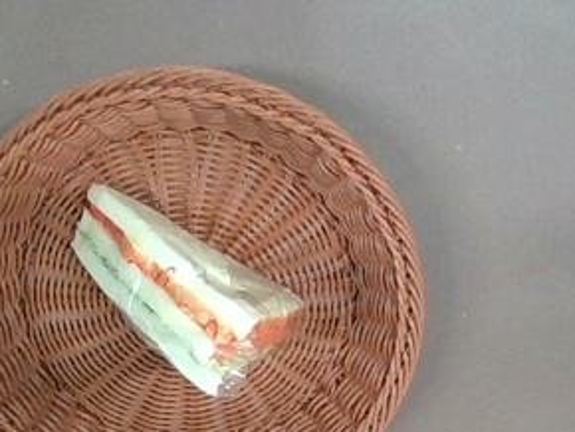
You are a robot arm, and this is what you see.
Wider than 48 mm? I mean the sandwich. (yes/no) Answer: Yes.
